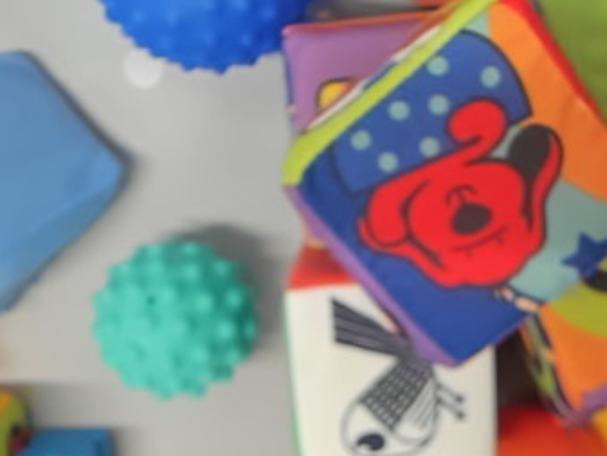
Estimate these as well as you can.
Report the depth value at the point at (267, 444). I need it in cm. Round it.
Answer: 44 cm
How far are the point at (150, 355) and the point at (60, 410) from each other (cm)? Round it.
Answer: 10 cm
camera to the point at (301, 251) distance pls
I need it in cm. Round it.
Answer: 39 cm
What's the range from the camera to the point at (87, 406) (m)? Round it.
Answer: 0.44 m
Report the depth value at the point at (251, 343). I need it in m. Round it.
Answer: 0.39 m
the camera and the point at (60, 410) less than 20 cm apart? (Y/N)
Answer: N
